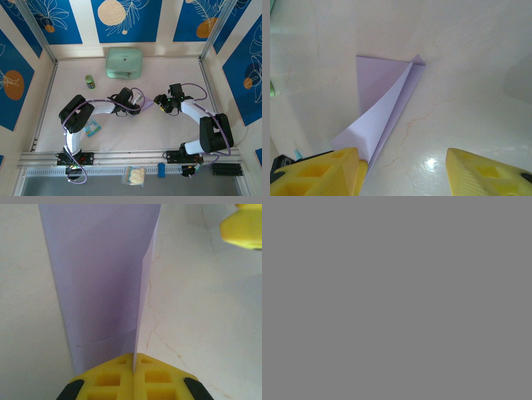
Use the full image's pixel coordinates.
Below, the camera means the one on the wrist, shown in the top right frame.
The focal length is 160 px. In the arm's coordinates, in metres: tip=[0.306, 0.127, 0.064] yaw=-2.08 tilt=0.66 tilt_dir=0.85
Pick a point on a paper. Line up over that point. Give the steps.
Paper: at (382, 100)
Spot straight below the gripper: (440, 121)
Error right in the image ≈ -0.056 m
Error up in the image ≈ 0.010 m
Image right, in the arm's axes = (cos(yaw), sin(yaw)) = (cos(-2.08), sin(-2.08)) = (-0.487, -0.873)
Image up, in the arm's axes = (-sin(yaw), cos(yaw)) = (0.873, -0.487)
Move = error right × image right + error up × image up = -0.056 × (-0.487, -0.873) + 0.010 × (0.873, -0.487) = (0.036, 0.044) m
Target = tip + move = (0.306, 0.127) + (0.036, 0.044) = (0.342, 0.171) m
Distance to move = √(0.036² + 0.044²) = 0.057 m
Lined up before the move (within 0.02 m)? 0.057 ≥ 0.02, so no
